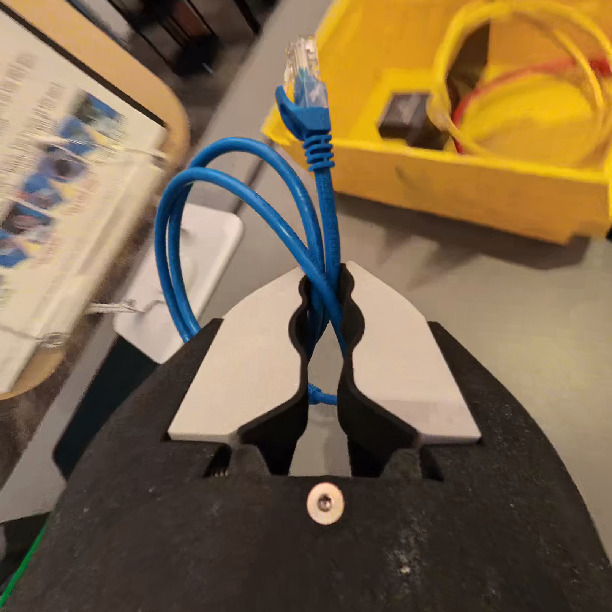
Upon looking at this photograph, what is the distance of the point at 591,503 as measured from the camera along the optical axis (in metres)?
0.191

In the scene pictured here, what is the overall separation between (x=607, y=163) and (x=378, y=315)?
23.7 centimetres

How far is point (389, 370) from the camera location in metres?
0.078

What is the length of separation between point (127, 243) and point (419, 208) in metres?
0.293

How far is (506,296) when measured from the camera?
247 millimetres

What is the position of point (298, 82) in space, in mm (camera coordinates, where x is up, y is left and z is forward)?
(72, 2, 95)

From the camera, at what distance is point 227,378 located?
7.8cm

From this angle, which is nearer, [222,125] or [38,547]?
[38,547]

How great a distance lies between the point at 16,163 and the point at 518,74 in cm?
46.5

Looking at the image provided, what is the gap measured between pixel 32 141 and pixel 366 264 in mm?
314

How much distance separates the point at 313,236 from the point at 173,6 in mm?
2625

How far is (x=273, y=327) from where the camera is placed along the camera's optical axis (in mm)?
93

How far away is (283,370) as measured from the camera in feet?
0.260

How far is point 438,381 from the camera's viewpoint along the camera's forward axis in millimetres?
74

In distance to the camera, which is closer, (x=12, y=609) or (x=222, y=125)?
(x=12, y=609)

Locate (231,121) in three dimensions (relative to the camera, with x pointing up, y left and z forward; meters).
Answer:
(0.321, 0.126, 0.526)

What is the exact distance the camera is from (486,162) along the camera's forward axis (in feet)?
0.607

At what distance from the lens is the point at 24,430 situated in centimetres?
191.2

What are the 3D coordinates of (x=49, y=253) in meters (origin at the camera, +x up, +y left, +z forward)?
(0.048, 0.225, 0.289)

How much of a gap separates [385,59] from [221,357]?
0.450 metres
